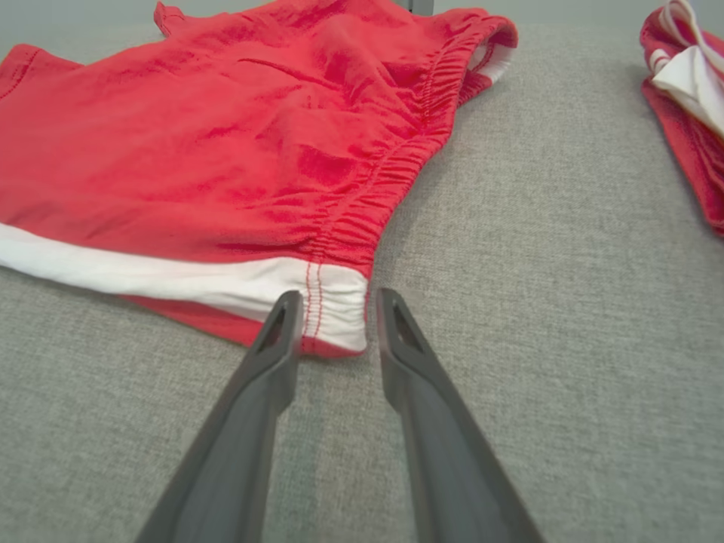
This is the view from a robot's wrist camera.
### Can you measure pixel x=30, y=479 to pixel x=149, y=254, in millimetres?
77

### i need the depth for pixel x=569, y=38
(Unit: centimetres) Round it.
27

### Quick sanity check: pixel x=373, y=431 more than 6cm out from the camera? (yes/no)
yes

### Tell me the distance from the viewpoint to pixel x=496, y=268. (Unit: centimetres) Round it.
14

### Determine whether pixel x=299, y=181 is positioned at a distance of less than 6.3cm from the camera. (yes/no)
no

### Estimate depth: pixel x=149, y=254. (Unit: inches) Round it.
5

